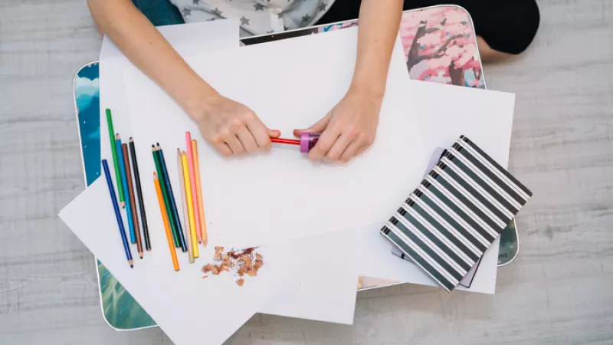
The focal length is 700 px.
the blue pencil located at (125, 187)_width ... 0.6 cm
the pink pencil located at (193, 184)_width ... 0.6 cm
the colored pencil located at (132, 199)_width ... 0.7 cm
the striped notebook located at (456, 212)_width ... 13.9 cm
the dark green pencil located at (172, 200) length estimate ... 17.0 cm
